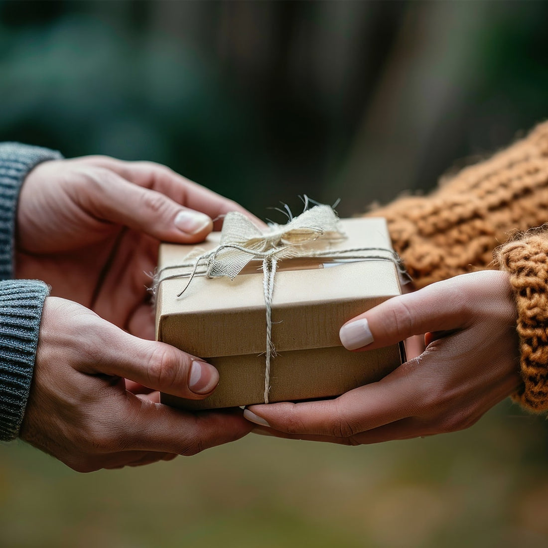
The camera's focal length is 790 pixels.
From the camera, how far is the brown paper wrapped box at (x=294, y=322) in centimeters?
Around 40.8 cm
Looking at this picture, how long is the brown paper wrapped box at (x=294, y=322) in centimeters?
Around 13.0 cm
